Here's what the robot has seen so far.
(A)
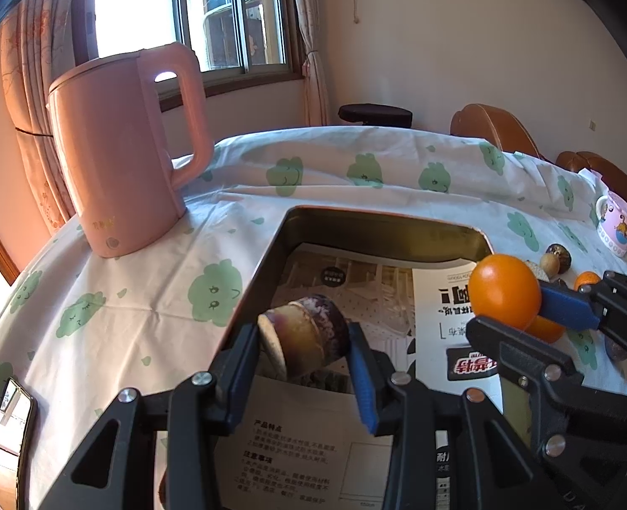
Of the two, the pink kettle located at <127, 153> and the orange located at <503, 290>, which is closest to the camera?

orange

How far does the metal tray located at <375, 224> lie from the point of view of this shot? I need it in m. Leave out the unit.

0.183

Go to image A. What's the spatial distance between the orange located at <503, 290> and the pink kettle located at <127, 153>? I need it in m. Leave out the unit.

0.304

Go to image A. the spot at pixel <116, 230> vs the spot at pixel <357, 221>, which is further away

spot at pixel <116, 230>

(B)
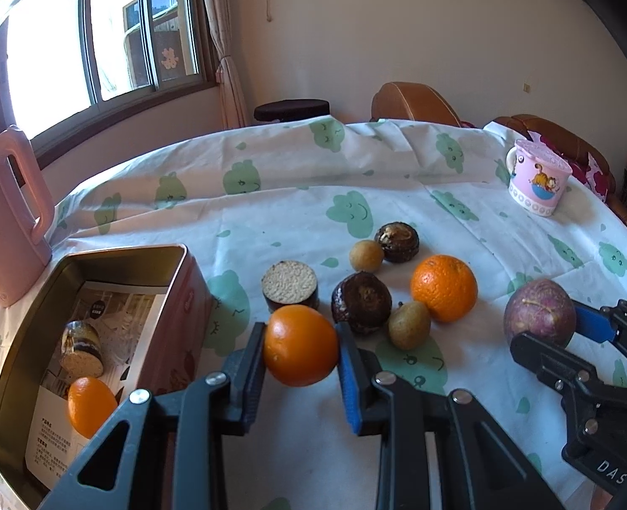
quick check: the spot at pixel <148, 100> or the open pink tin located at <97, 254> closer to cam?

open pink tin located at <97, 254>

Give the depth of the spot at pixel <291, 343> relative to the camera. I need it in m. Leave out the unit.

0.095

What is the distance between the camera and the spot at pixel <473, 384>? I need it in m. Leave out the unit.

0.117

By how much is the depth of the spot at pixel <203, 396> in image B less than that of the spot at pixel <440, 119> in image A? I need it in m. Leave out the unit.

1.853

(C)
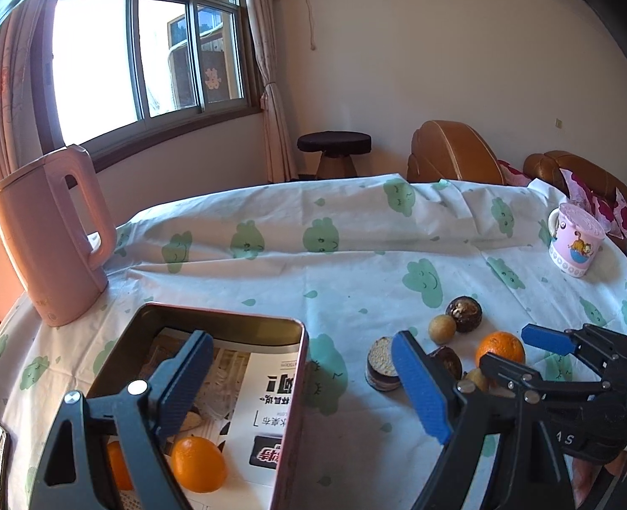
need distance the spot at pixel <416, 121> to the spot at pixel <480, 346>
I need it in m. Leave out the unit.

2.360

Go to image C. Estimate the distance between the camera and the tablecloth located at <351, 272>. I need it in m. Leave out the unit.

0.279

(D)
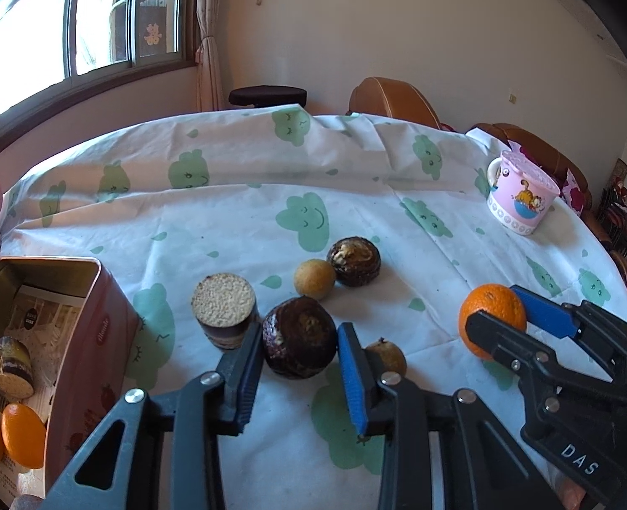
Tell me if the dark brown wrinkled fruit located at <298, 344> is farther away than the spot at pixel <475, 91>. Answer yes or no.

No

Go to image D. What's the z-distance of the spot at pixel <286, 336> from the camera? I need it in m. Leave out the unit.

0.102

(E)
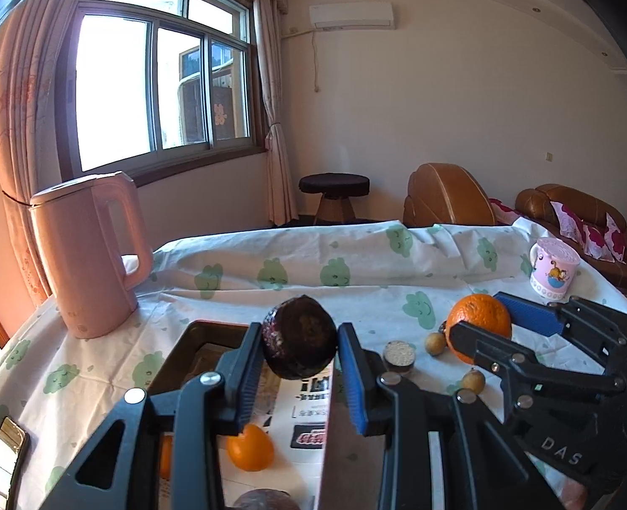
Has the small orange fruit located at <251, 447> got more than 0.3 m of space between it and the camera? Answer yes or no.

No

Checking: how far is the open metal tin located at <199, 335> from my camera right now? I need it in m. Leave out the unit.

0.246

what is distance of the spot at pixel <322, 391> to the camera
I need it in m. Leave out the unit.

0.211

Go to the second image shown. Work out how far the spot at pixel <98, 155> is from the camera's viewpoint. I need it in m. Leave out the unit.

0.835

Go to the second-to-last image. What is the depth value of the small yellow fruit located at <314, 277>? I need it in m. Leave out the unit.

0.151

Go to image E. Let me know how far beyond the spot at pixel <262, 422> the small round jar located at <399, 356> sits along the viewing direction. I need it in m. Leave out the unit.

0.034

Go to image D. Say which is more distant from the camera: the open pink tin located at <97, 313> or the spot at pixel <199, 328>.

spot at pixel <199, 328>

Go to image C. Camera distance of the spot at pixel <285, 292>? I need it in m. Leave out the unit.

0.260

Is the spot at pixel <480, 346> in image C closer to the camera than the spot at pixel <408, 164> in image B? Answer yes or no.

Yes

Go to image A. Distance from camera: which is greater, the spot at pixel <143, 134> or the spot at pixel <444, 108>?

spot at pixel <444, 108>

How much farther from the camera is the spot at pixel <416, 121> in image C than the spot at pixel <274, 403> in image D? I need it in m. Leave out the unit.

1.866

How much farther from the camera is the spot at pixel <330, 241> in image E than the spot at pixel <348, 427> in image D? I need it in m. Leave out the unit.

0.293

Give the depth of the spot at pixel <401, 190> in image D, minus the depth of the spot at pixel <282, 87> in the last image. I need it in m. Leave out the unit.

-1.874

